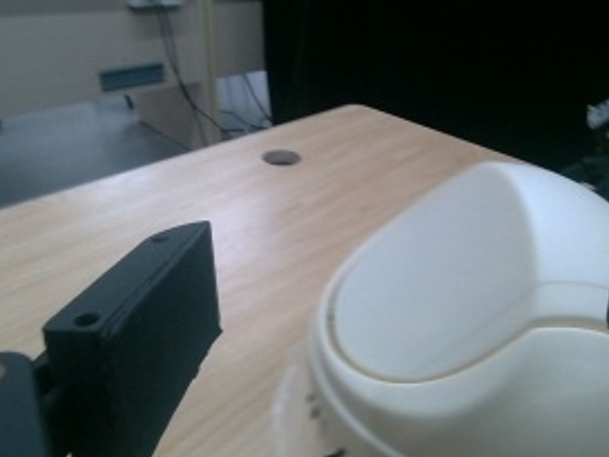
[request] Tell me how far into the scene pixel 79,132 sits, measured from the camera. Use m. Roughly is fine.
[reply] 2.10
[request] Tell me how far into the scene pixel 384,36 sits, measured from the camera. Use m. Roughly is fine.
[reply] 1.56
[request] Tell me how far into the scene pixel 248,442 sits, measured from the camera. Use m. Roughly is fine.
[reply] 0.30
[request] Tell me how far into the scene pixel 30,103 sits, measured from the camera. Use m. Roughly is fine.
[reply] 1.43
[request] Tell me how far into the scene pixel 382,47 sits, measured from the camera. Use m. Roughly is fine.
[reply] 1.59
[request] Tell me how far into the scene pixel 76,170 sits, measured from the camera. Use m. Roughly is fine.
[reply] 1.81
